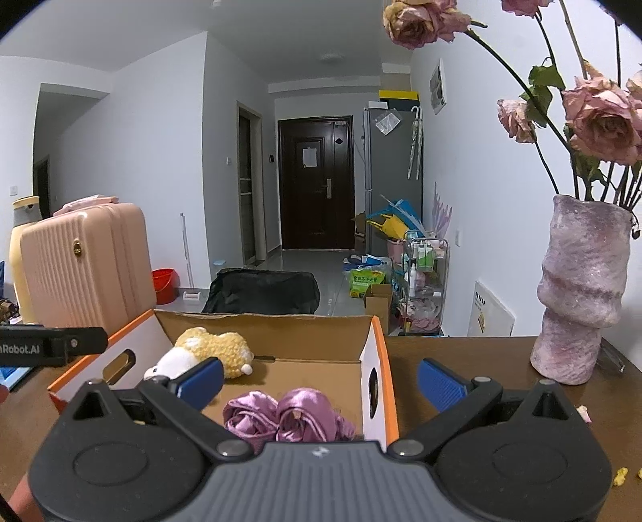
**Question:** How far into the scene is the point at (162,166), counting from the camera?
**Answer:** 241.3 cm

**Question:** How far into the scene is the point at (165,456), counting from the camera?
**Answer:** 4.8 cm

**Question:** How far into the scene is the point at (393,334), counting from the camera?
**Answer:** 202.6 cm

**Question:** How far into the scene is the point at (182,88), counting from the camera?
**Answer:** 213.0 cm

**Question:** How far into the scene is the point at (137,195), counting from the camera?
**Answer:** 254.6 cm

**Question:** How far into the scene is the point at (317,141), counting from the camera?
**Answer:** 420.6 cm

